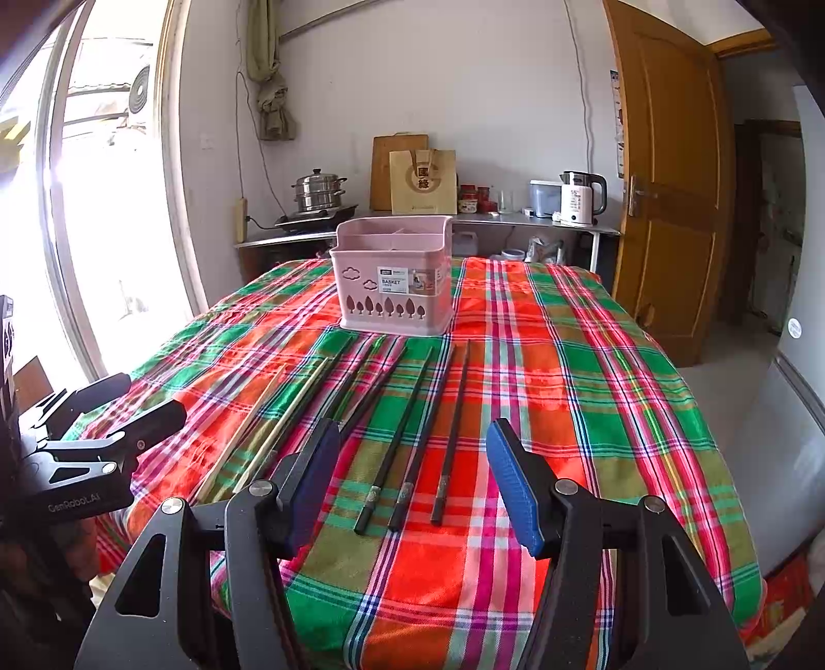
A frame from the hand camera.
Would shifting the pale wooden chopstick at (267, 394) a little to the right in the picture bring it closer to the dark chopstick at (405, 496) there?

yes

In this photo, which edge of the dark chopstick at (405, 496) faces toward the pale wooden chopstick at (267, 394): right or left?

left

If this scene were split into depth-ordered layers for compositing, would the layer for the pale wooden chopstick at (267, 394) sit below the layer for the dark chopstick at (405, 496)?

yes

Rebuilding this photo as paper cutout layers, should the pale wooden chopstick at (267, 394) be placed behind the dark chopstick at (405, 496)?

yes

